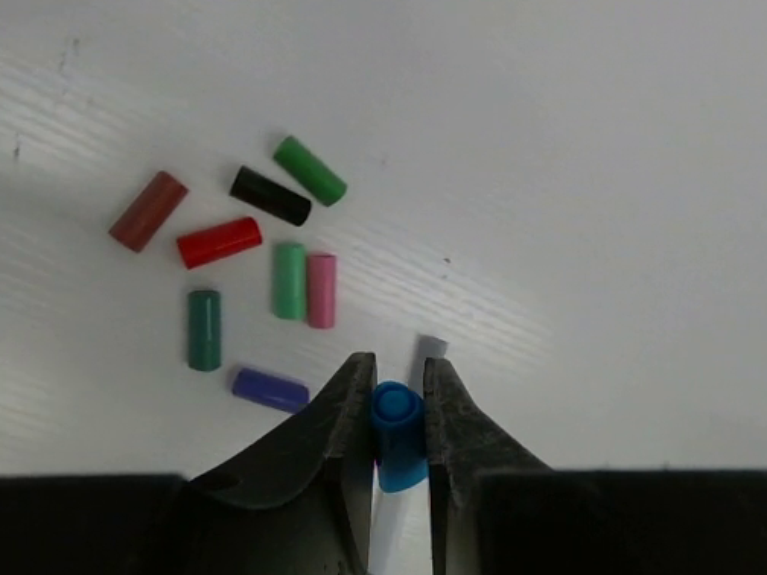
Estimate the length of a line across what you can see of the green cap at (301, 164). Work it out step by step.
Real span ~ 3.1 cm
Endpoints: (280, 144), (339, 199)
Span in the image = sqrt((339 - 280)**2 + (199 - 144)**2) = 81 px
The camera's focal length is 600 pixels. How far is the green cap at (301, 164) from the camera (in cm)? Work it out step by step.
Depth = focal length * real span / span in the image = 600 * 3.1 / 81 = 23.0 cm
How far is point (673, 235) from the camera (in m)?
0.33
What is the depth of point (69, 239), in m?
0.21
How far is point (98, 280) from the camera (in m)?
0.21
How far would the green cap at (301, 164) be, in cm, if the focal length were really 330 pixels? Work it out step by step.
Depth = focal length * real span / span in the image = 330 * 3.1 / 81 = 12.6 cm
